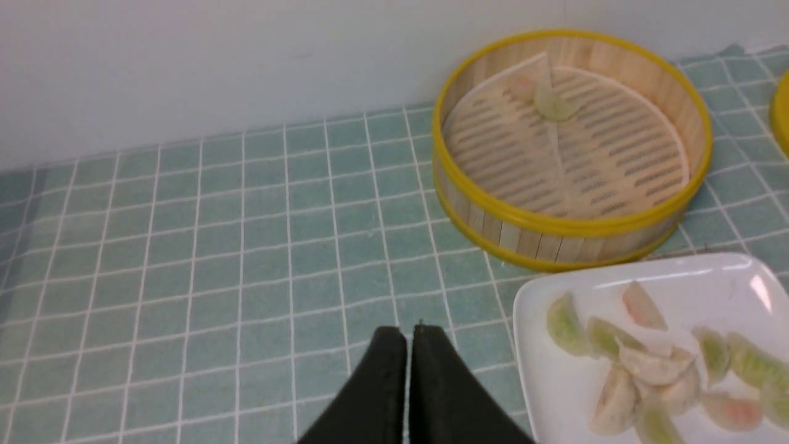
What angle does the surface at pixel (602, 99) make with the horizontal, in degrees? 3°.
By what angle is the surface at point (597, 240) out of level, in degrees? 90°.
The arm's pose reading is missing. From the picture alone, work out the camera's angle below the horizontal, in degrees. 54°.
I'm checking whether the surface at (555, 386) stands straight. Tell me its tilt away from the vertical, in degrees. 89°.
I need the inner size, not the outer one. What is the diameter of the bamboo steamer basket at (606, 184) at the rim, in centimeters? 25.0 cm.
